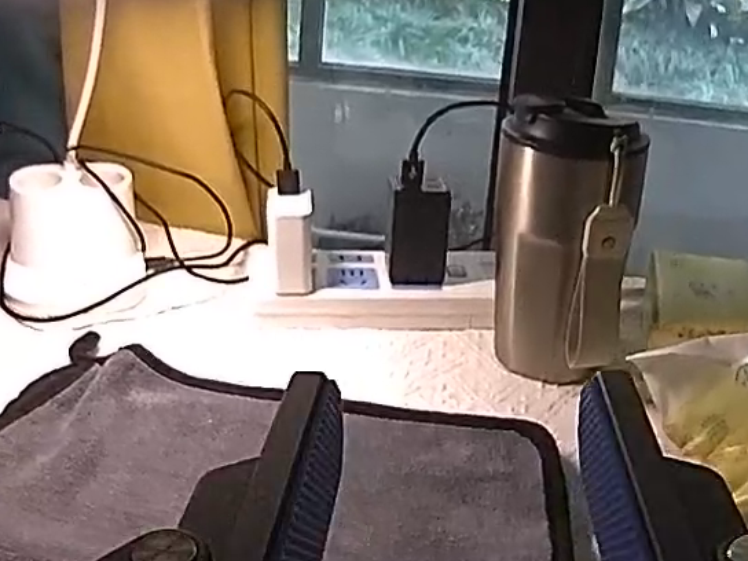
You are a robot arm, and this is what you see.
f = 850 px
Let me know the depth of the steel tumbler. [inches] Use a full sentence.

The camera is separated from the steel tumbler by 18.8 inches.

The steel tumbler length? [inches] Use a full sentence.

Measured end to end, the steel tumbler is approximately 6.8 inches.

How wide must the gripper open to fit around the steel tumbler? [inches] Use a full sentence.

To fit around the steel tumbler, the fingers should spread 3.2 inches.

